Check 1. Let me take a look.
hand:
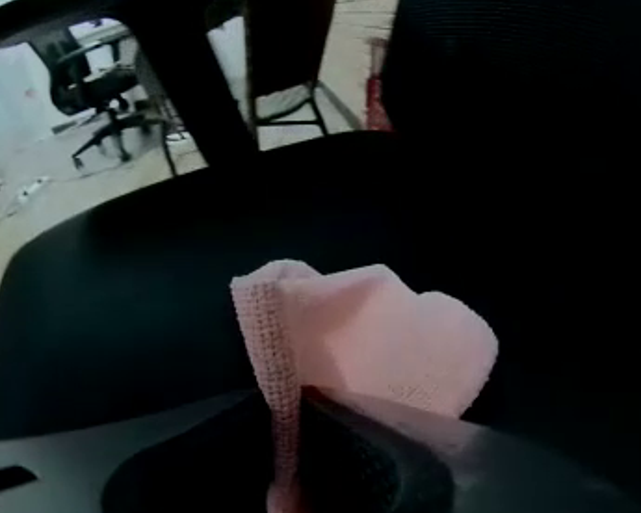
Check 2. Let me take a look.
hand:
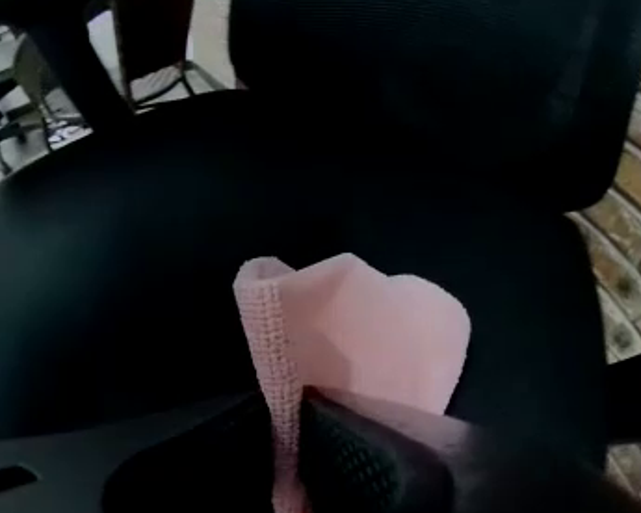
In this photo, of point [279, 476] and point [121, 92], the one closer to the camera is point [279, 476].
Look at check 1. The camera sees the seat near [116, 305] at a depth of 14 centimetres.
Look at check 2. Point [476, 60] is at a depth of 22 centimetres.
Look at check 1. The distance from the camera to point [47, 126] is 195 centimetres.
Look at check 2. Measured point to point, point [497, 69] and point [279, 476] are 34 centimetres apart.
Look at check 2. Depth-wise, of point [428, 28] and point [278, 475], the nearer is point [278, 475].
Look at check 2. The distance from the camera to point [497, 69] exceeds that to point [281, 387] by 11 centimetres.
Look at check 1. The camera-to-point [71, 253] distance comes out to 16 centimetres.
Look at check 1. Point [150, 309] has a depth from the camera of 14 centimetres.
